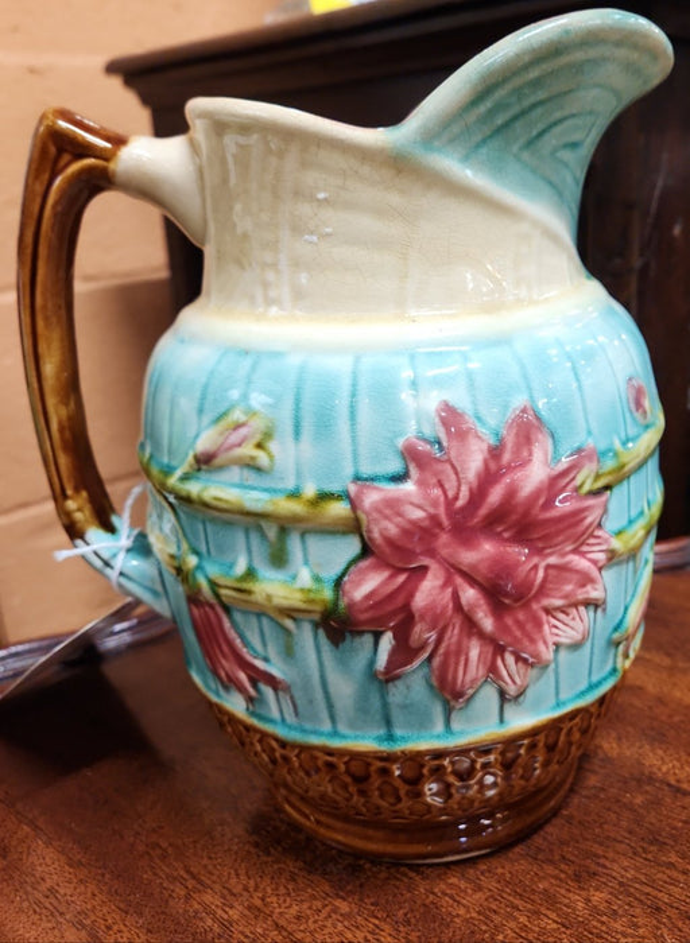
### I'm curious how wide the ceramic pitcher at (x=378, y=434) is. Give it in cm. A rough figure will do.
17 centimeters.

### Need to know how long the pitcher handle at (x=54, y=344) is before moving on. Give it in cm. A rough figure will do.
13 centimeters.

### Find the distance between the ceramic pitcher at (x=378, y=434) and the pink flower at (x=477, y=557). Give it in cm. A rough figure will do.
4 centimeters.

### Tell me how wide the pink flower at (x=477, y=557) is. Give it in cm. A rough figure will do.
7 centimeters.

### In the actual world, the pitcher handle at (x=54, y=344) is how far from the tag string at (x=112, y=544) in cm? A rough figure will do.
6 centimeters.

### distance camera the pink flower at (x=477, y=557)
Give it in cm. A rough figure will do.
34 centimeters.

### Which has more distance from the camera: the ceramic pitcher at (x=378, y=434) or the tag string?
The tag string.

